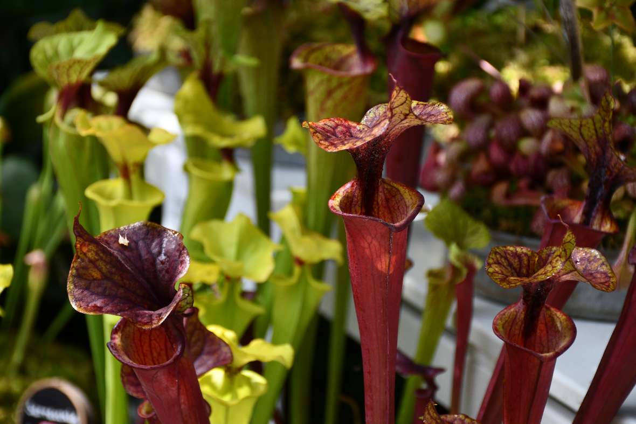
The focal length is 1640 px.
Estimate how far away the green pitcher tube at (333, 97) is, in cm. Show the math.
Endpoints: (311, 44), (328, 234)
True size ≈ 14.5 cm
Size in pixels = √((328 − 311)² + (234 − 44)²) = 191 px
Depth = focal length × true size / size in pixels = 1640 × 14.5 / 191 = 124.5 cm
